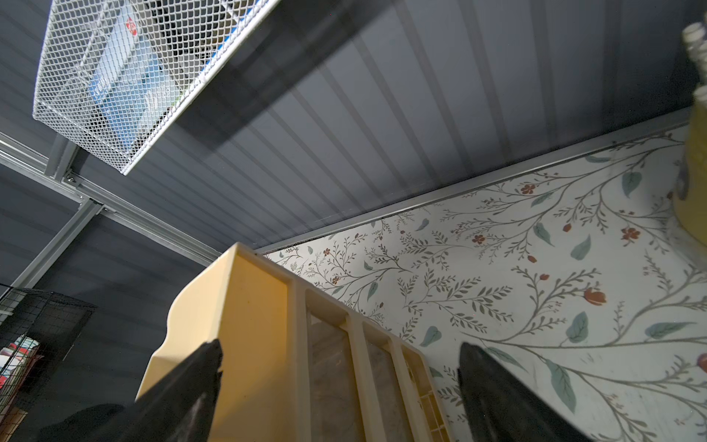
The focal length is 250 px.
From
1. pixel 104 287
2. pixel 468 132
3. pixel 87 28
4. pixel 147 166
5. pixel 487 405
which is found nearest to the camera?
pixel 487 405

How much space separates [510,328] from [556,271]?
7.9 centimetres

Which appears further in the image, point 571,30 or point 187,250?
point 187,250

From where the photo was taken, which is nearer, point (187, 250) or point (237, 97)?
point (237, 97)

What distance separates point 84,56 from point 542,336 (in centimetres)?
59.4

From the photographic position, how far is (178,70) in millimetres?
251

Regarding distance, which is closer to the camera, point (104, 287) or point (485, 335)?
point (485, 335)

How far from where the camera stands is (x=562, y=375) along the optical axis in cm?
24.9

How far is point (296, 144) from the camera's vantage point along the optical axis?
0.453m

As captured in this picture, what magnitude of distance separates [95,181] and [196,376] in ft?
2.818

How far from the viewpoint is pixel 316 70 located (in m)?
0.343

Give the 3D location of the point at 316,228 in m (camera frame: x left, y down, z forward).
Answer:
(0.101, 0.018, 0.658)

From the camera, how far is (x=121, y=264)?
2.184ft

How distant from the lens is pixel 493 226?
35.9 centimetres

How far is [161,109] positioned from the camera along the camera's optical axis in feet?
0.939

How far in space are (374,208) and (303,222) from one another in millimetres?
204

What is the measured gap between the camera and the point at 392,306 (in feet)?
1.273

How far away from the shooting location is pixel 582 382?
0.240m

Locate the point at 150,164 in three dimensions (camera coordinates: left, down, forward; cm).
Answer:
(46.6, -12.0, 54.8)

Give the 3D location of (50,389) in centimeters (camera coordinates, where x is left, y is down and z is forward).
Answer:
(66.5, 34.6, 52.4)

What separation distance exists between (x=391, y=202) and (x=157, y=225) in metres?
0.708

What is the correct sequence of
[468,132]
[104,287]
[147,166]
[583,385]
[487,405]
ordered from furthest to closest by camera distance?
[104,287] > [147,166] > [468,132] > [583,385] > [487,405]

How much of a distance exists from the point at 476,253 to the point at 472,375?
0.957ft
